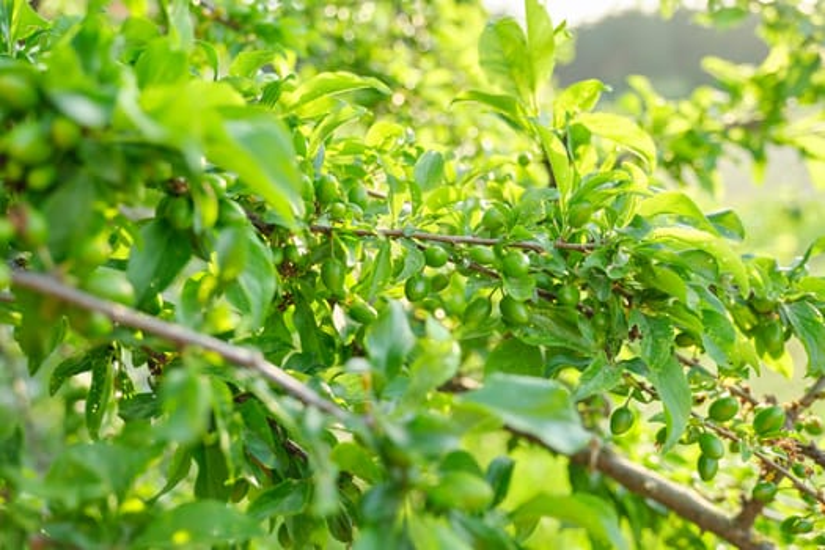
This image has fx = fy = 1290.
As far as I can tell, the brown branch located at (178, 337) is 52.2 cm from the camera.
In this image, the depth of the green leaf located at (533, 409) is roughly 55.3 cm.
The camera is separated from the small round fruit located at (110, 285) by 55.3 cm.
The distance separating the green leaf located at (533, 409) and the small round fruit located at (110, 285) is roughly 18.9 cm.
As far as I can tell, the point at (168, 219) is 61.9 cm from the camera.
